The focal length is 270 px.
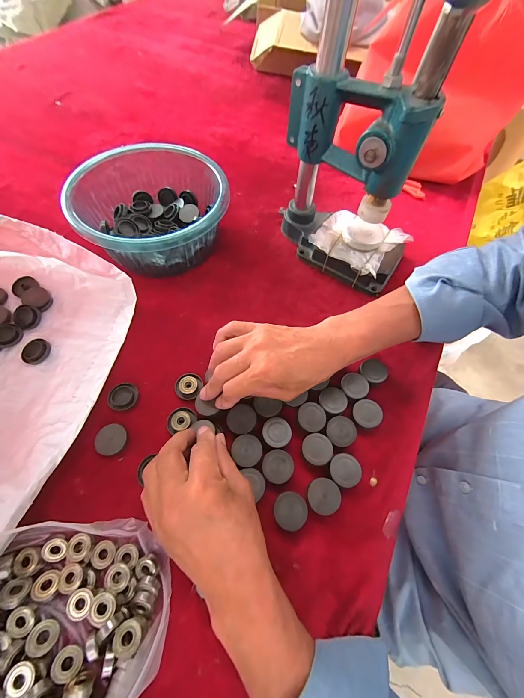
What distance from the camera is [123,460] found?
29.8cm

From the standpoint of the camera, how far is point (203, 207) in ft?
1.518

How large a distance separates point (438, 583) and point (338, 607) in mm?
160

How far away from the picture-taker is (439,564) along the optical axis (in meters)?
0.331

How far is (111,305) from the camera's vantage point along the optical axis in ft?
1.241

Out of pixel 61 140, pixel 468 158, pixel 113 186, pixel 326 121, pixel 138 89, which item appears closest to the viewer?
pixel 326 121

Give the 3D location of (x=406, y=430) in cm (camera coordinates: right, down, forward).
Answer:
(17.3, 9.7, 32.6)

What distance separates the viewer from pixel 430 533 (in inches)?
13.75

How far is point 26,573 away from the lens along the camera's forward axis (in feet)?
0.792

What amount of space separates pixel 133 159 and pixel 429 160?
0.514 meters

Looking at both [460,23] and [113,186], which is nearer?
[460,23]

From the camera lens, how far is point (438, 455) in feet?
1.167

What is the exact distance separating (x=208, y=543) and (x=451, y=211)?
2.123 ft

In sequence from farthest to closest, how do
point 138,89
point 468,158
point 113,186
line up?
point 138,89 → point 468,158 → point 113,186

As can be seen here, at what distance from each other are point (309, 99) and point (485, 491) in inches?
17.96

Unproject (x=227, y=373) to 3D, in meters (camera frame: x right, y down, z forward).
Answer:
(-0.034, 0.025, 0.273)

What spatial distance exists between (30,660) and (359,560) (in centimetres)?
28.4

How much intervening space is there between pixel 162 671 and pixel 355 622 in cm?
16.6

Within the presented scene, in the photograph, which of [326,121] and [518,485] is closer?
[518,485]

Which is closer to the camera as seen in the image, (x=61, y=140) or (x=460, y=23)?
(x=460, y=23)

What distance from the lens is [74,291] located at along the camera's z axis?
388mm

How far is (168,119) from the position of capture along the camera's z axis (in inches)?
24.12

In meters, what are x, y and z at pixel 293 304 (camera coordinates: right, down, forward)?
(0.046, -0.066, 0.408)
